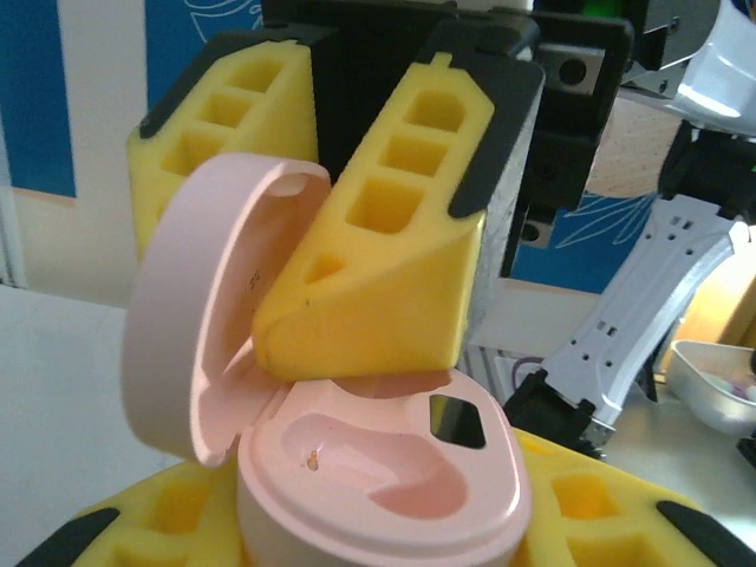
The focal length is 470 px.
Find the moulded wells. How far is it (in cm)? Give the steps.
Location: (390, 461)
Endpoints: (291, 424), (466, 500)
Apparent size = √((466 - 291)² + (500 - 424)²) = 191 px
Physical size ≈ 2.6 cm
Distance = focal length × physical size / apparent size = 470 × 2.6 / 191 = 6.4 cm
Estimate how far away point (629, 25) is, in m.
0.101
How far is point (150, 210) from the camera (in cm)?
7.8
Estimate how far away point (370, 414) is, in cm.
7.0
